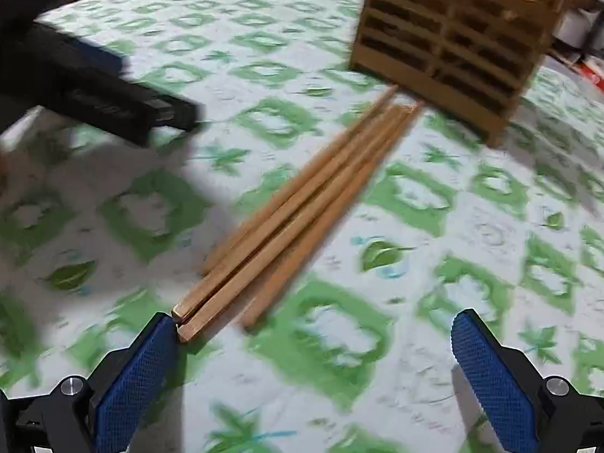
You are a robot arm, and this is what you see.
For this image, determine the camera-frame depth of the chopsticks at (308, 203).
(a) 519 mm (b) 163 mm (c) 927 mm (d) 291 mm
(b)
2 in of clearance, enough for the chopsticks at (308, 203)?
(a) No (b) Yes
(b)
